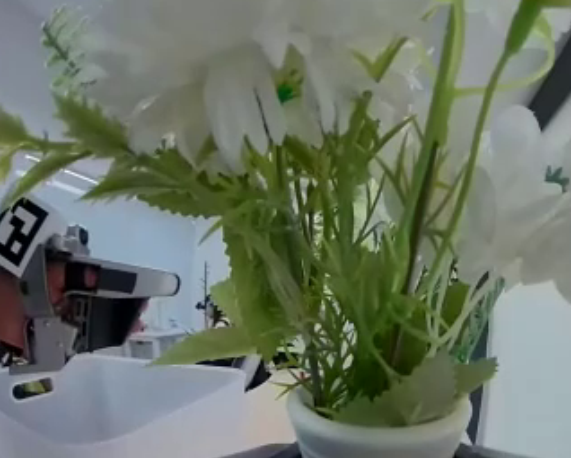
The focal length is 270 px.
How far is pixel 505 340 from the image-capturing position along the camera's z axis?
879 millimetres

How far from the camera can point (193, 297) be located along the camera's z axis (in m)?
4.139

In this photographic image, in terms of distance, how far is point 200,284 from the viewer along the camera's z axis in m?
4.175

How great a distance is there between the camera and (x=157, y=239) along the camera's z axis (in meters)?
3.687

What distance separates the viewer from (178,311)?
12.591 ft

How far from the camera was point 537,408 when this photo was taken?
51.1cm

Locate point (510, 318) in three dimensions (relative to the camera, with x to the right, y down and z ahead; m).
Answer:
(0.966, 0.346, 0.862)

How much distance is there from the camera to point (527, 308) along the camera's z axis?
28.82 inches

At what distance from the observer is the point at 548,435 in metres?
0.405

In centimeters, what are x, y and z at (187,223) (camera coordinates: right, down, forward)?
(-142.5, -11.1, 421.5)

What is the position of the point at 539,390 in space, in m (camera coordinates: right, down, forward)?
(0.835, 0.508, 0.528)

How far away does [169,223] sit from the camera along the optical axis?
12.828 ft
